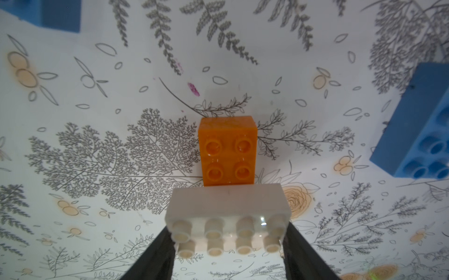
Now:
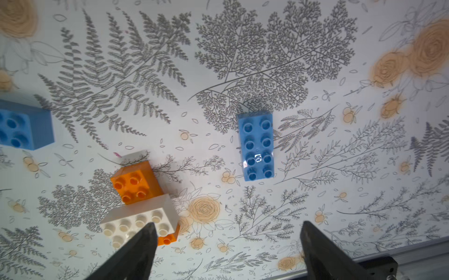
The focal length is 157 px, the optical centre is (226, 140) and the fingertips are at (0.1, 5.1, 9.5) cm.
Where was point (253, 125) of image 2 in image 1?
out of view
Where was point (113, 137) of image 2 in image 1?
[197, 51]
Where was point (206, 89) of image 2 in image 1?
out of view
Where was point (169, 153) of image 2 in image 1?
[280, 107]
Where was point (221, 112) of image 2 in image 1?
[401, 52]
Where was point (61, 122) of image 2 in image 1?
out of view
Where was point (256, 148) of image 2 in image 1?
out of view
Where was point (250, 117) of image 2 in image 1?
out of view
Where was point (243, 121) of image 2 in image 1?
out of view
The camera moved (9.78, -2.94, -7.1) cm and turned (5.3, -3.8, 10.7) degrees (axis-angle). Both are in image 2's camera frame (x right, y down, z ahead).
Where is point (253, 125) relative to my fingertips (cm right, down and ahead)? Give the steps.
Same point in image 1: out of view, so can't triangulate
Depth ~ 14.0 cm
Right of the camera = (x - centre x) * depth / focal length = (253 - 226) * 14.0 / 157 = 2.4 cm
Down from the camera = (y - centre y) * depth / focal length = (125 - 140) * 14.0 / 157 = -1.3 cm
From the fingertips = (right, down, depth) - fingertips = (2.4, -1.3, 14.0) - (0.1, 5.1, 9.5) = (2.3, -6.4, 4.5) cm
Between the fingers? no
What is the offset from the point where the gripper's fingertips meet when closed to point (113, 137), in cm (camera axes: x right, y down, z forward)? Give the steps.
Same point in image 1: (197, 51)
Lens distortion: small
Without the rotation = (197, 51) rotated by (-5.3, 3.8, -10.7) degrees = (195, 76)
Disparity in x = 195 - 113 = 82 px
Pixels from centre = 195 - 226 = -31 px
Depth = (focal length * move right - pixels from centre * move ahead) / disparity = (157 * 9.78 - (-31) * (-7.1)) / 82 = (1535.46 - 220.1) / 82 = 1315.36 / 82 = 16.0 cm
Right of the camera = (x - centre x) * depth / focal length = (113 - 226) * 16.0 / 157 = -11.5 cm
Down from the camera = (y - centre y) * depth / focal length = (137 - 140) * 16.0 / 157 = -0.3 cm
From the fingertips = (right, down, depth) - fingertips = (-11.5, -0.3, 16.0) - (0.1, 5.1, 9.5) = (-11.6, -5.4, 6.5) cm
Between the fingers? no
